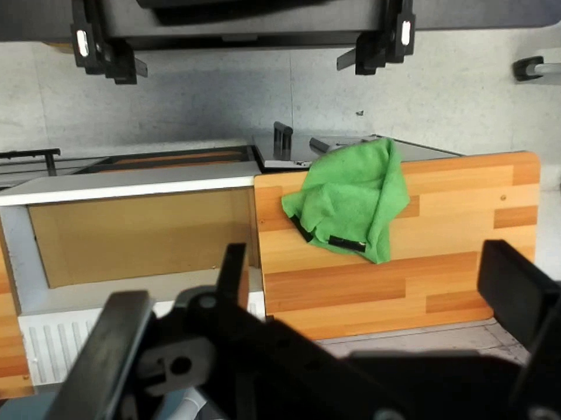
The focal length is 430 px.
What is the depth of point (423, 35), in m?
1.089
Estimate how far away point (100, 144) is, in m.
1.076
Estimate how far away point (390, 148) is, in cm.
56.0
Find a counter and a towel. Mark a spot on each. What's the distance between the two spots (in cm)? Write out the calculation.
Counter: pixel (463, 210), depth ≈ 59.3 cm
Towel: pixel (352, 195), depth ≈ 54.0 cm
Difference across the image ≈ 16.2 cm
Depth difference = 59.3 − 54.0 = 5.3 cm
Distance = √(difference across the image² + depth difference²) = √(16.2² + 5.3²) = 17.0 cm
